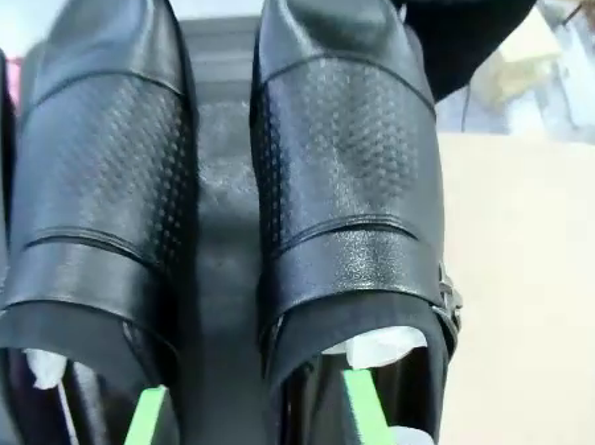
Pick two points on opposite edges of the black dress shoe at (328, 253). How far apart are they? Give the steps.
Physical size ≈ 6.5 cm
Edge pixels: (264, 259), (442, 244)
Apparent size = √((442 - 264)² + (259 - 244)²) = 179 px
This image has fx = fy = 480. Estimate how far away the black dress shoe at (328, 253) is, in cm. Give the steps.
Distance = focal length × physical size / apparent size = 480 × 6.5 / 179 = 17.4 cm
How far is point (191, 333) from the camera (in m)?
0.25
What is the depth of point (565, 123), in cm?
120.3
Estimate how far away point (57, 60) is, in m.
0.19
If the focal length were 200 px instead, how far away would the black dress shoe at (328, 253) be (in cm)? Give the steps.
Distance = focal length × physical size / apparent size = 200 × 6.5 / 179 = 7.3 cm
